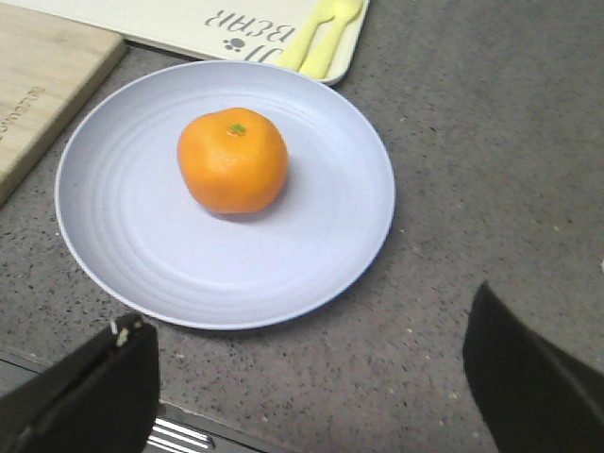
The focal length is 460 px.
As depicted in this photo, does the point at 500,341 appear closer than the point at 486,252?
Yes

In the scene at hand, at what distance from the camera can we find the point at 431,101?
420 millimetres

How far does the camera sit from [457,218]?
1.151 feet

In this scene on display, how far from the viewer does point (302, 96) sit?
0.38 m

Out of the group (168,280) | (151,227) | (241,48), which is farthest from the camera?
(241,48)

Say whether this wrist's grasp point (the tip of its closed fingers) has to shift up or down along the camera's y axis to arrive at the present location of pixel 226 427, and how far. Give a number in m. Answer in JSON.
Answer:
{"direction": "down", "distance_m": 0.085}

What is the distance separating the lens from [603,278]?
0.33 meters

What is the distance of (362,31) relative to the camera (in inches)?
18.41

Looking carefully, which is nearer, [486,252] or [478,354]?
[478,354]

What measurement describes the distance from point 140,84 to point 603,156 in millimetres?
388

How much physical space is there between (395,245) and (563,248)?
0.12 m

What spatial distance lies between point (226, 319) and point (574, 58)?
43.7 centimetres

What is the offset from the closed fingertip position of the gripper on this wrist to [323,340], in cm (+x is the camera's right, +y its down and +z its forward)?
(1.2, 4.6, 17.3)

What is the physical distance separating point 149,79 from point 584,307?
355mm

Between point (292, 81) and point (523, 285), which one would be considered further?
point (292, 81)

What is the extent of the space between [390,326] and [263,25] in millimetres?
315

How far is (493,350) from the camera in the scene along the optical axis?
0.10m

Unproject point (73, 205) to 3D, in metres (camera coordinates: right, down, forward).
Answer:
(-0.147, -0.007, 0.305)

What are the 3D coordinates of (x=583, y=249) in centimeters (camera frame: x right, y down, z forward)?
(20.9, 2.5, 34.5)

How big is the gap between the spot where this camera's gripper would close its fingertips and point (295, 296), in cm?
17.6

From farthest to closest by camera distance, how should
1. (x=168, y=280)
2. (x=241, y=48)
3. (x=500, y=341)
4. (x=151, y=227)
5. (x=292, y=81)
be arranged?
(x=241, y=48) → (x=292, y=81) → (x=151, y=227) → (x=168, y=280) → (x=500, y=341)

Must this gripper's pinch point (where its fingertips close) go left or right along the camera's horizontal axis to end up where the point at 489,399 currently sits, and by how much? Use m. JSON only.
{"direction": "right", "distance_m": 0.039}

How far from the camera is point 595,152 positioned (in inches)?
15.82

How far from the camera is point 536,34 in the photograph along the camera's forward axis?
0.49 metres

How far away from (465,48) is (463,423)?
0.35 meters

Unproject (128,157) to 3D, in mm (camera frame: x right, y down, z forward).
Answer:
(-127, -44, 349)

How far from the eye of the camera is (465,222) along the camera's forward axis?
0.35 metres
